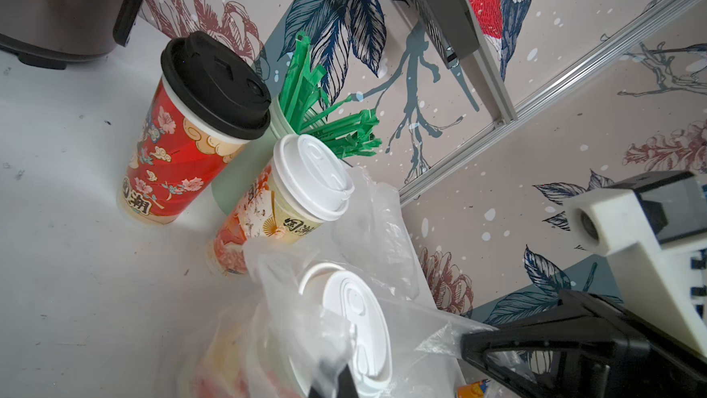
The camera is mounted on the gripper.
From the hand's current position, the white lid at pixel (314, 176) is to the left.
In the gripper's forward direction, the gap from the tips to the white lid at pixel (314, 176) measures 0.16 m.
